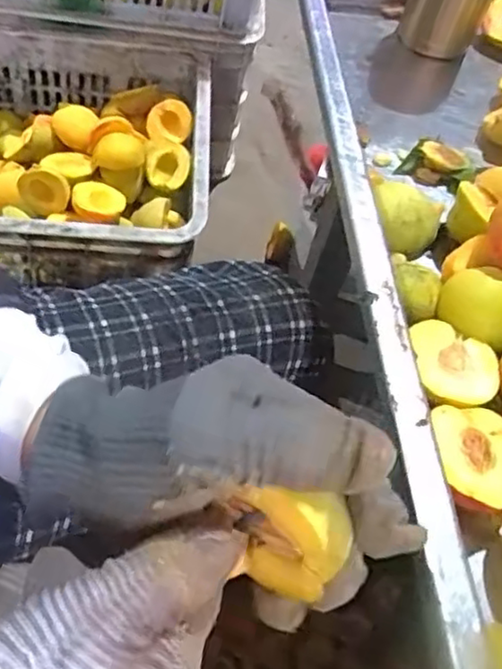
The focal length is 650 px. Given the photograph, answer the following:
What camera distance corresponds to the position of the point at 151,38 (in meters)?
0.817

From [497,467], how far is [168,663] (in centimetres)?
23.4

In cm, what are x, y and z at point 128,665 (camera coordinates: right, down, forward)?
(-4.0, 10.4, 21.8)

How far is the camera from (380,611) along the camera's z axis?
0.731 meters

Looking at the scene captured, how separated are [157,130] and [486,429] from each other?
21.99 inches

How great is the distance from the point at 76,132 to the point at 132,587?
2.115 ft

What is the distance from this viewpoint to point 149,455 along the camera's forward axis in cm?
23.0

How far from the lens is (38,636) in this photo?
0.213 metres

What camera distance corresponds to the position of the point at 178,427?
0.753ft

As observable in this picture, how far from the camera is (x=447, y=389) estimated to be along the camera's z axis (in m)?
0.420

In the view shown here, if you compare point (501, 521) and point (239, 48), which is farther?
point (239, 48)

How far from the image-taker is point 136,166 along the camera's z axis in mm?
734

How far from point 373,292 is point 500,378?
9.9cm

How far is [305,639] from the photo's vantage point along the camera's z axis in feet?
2.304

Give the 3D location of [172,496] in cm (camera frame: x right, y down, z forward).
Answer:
(-2.8, 5.4, 22.8)

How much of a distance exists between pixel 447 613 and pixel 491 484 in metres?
0.085

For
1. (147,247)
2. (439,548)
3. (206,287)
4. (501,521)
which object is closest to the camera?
(439,548)

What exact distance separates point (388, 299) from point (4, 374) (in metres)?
0.250

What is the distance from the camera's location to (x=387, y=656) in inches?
28.02

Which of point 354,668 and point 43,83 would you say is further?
point 43,83

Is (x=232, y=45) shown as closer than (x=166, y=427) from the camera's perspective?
No

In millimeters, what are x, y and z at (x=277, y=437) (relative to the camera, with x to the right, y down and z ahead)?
(8, 33, 228)

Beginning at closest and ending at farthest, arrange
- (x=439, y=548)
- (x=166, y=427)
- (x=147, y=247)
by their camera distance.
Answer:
(x=166, y=427) < (x=439, y=548) < (x=147, y=247)
